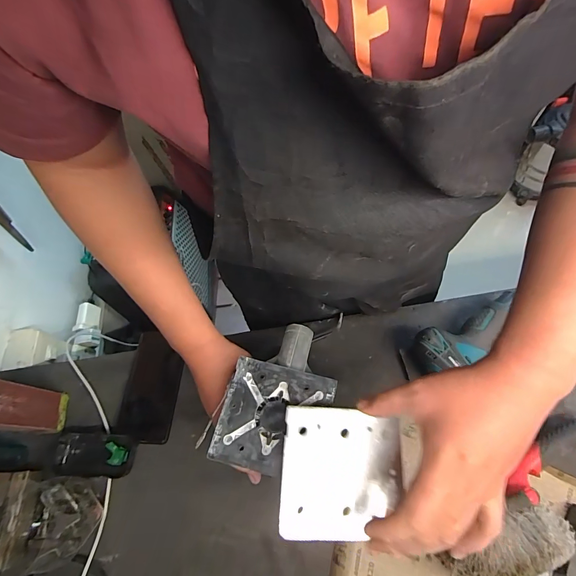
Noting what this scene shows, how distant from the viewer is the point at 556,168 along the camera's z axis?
30.0 centimetres

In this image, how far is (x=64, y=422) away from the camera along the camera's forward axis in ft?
1.628

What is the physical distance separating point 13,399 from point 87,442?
0.112 m

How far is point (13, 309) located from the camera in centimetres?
58.2

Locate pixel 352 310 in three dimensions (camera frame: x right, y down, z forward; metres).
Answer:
(0.108, 0.038, 0.560)

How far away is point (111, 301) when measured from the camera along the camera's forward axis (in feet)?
2.613

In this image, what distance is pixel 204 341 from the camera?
1.370 ft

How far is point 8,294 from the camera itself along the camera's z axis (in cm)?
57.4

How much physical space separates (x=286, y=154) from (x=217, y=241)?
8.7 centimetres

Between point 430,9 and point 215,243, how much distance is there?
18.8cm

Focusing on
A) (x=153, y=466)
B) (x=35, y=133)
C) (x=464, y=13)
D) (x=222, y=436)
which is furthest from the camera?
(x=153, y=466)

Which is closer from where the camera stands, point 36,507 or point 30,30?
point 30,30

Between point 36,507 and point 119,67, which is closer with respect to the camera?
point 119,67

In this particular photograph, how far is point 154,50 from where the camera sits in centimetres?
16.6

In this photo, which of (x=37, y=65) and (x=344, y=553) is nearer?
(x=37, y=65)

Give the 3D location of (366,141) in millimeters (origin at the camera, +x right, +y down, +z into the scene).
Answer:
(51, -94, 214)

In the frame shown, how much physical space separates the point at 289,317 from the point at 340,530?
325 mm

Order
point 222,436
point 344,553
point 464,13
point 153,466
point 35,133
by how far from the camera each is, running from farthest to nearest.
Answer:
1. point 153,466
2. point 344,553
3. point 222,436
4. point 35,133
5. point 464,13

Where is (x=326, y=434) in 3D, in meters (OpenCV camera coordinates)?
(0.038, 0.141, 0.323)

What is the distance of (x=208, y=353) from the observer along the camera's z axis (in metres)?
0.414

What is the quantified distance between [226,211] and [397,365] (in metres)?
0.390

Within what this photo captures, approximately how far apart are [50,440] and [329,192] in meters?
0.545

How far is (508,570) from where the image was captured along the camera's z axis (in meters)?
0.326
